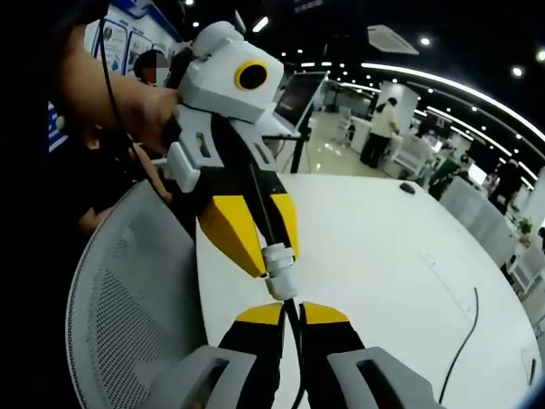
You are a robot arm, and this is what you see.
* **the gland at (x=281, y=267) distance from viewpoint:** 104 millimetres.
* **the gland at (x=281, y=267) to the spot at (x=211, y=233) straight line:** 45 millimetres.
* **spatial distance the spot at (x=350, y=113) to the spot at (x=198, y=235):** 4916 millimetres.
* **estimated depth of the spot at (x=158, y=214):** 285 millimetres.
* **farther of the spot at (x=412, y=118) and the spot at (x=290, y=208):** The spot at (x=412, y=118).
* **3D dist the spot at (x=286, y=233) to the spot at (x=412, y=118):** 6910 millimetres.
* **closer one (the spot at (x=350, y=113), the spot at (x=286, y=233)):** The spot at (x=286, y=233).
* **estimated depth of the spot at (x=211, y=233):** 108 millimetres.
